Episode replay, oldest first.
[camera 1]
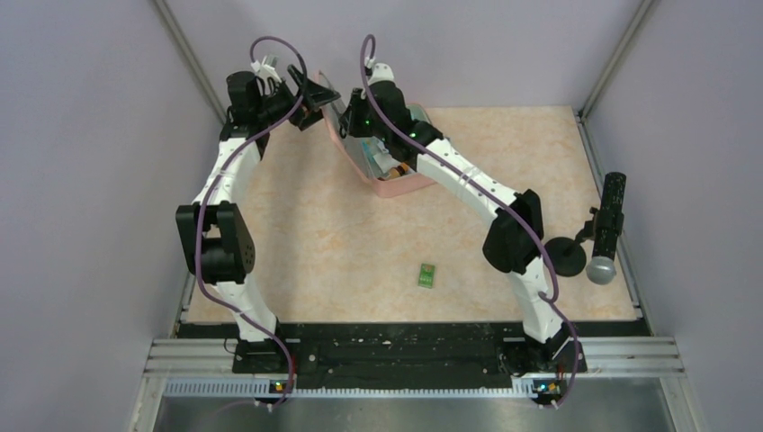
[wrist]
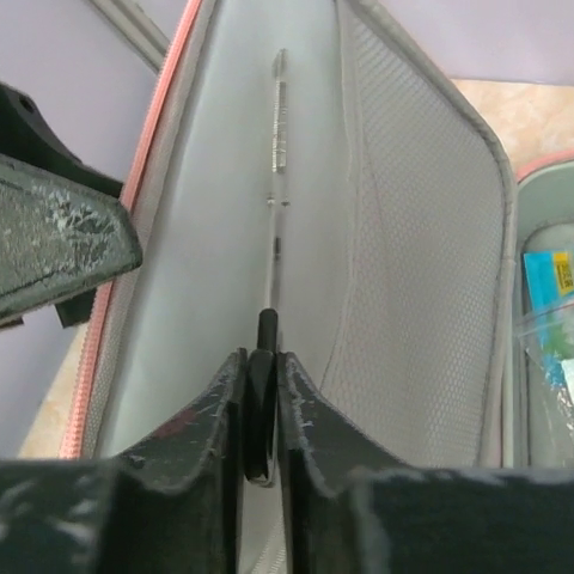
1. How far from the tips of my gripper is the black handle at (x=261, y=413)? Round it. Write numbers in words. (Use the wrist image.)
Three centimetres.
